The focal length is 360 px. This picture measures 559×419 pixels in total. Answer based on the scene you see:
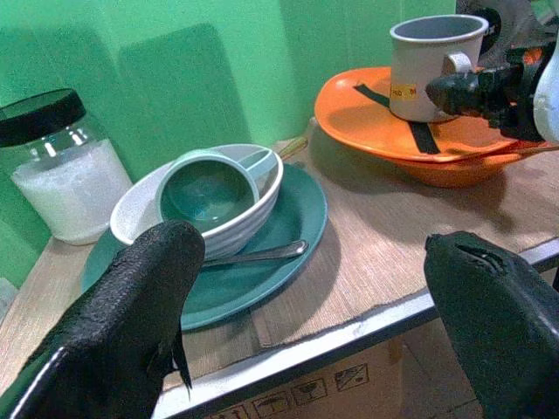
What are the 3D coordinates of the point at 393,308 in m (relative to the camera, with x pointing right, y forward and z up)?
(0.076, 0.242, -0.067)

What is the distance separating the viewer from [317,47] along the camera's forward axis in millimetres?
441

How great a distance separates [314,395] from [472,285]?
1.506 ft

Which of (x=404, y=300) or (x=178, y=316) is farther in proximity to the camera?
(x=404, y=300)

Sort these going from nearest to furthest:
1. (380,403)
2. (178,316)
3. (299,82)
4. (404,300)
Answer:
(178,316) < (404,300) < (299,82) < (380,403)

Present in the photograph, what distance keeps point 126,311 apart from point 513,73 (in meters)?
0.24

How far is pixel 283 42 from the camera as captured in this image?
427 mm

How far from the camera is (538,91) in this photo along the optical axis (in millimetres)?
189

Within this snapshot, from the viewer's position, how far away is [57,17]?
1.174 ft

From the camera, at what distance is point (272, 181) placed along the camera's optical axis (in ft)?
0.94

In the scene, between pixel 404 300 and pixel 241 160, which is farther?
pixel 241 160

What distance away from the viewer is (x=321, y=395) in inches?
18.79

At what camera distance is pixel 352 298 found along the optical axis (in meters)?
0.25

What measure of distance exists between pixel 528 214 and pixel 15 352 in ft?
1.36

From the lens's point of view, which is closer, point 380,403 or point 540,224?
point 540,224

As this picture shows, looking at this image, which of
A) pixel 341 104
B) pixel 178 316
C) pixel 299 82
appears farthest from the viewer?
pixel 299 82

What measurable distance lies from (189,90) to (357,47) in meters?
0.22

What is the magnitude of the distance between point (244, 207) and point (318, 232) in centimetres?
6.7

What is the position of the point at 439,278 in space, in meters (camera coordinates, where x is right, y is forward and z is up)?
(0.040, 0.091, -0.017)

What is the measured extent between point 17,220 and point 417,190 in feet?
1.30

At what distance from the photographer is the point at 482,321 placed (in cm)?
7.3

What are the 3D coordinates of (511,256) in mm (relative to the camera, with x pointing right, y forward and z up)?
(47, 73, -10)

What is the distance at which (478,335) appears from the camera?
7.4 cm
